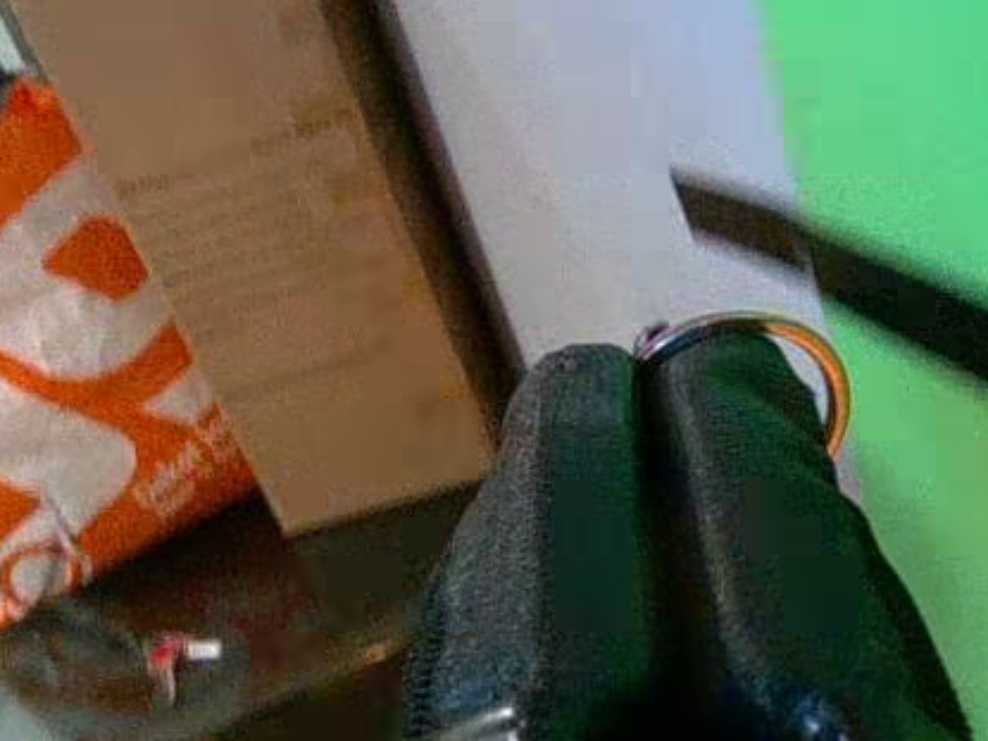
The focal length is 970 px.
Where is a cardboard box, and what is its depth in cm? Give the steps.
Position in the image: (208, 44)
Edge pixels: (148, 264), (418, 156)
Span in pixels = √((418 − 148)² + (264 − 156)²) = 291 px
True span ≈ 19.0 cm
Depth = focal length × true span ÷ span in pixels = 970 × 19.0 ÷ 291 = 63.3 cm
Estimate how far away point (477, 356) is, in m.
0.665
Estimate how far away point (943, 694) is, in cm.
6.2
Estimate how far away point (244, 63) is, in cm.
57.9
